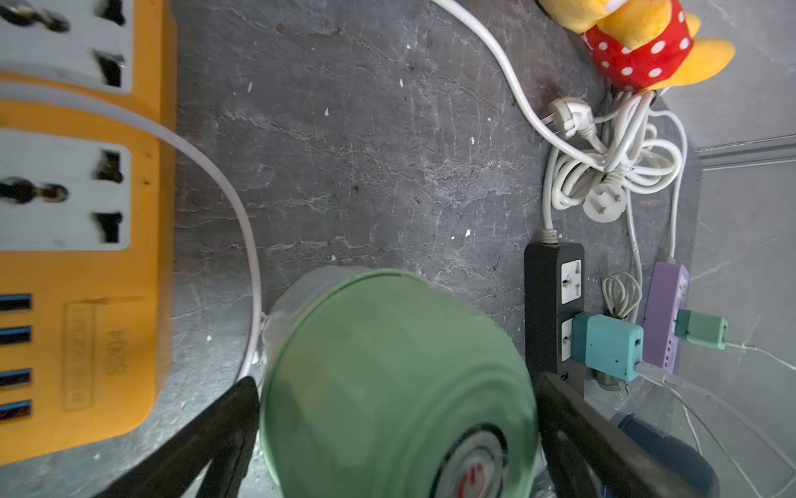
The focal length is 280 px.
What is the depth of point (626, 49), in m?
0.241
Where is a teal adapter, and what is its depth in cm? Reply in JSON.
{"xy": [607, 345], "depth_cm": 23.2}
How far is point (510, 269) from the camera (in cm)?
25.5
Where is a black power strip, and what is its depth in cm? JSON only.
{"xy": [553, 276], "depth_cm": 24.3}
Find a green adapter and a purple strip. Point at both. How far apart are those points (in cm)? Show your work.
Green adapter: pixel (702, 330), depth ~ 39.4 cm
Purple strip: pixel (666, 302), depth ~ 41.7 cm
Difference in the image plane ~ 4.3 cm
Depth difference = 41.7 - 39.4 = 2.3 cm
Straight-line distance = sqrt(difference in the image plane**2 + depth difference**2) = sqrt(4.3**2 + 2.3**2) = 4.9 cm
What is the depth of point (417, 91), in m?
0.194
